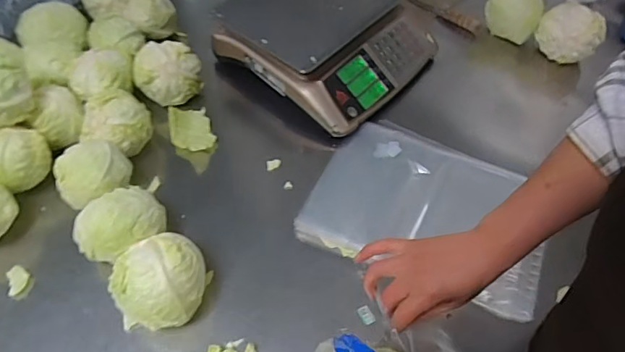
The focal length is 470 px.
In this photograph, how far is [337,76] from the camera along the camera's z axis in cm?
85.3

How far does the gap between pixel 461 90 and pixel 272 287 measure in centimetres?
71.1

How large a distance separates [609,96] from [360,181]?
1.377ft

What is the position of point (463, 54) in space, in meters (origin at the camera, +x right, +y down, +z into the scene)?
(0.340, -0.274, 1.063)

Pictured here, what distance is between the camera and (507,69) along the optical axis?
1041mm

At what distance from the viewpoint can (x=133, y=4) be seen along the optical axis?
913mm

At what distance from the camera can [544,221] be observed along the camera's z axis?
1.523 ft

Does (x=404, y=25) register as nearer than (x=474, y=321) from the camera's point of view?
No

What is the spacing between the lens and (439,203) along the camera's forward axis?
31.03 inches

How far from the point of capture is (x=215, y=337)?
0.628m

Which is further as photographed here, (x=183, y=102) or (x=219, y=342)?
(x=183, y=102)

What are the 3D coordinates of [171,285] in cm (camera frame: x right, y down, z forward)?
(-17.2, 13.4, 57.5)

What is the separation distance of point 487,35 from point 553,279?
608mm

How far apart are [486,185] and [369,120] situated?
0.238 m

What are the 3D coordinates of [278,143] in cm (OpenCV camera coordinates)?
(-6.6, -6.3, 90.2)

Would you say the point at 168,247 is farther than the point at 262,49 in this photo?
No

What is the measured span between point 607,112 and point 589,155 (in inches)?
1.83

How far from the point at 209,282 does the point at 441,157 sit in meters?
0.443

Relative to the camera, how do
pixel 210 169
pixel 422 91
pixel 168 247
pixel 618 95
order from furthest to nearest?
pixel 422 91 > pixel 210 169 > pixel 168 247 > pixel 618 95

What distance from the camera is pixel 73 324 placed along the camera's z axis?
63.3 centimetres

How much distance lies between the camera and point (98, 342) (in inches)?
24.53

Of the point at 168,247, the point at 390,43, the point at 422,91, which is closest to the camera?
the point at 168,247

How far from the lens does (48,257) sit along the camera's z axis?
68.9cm
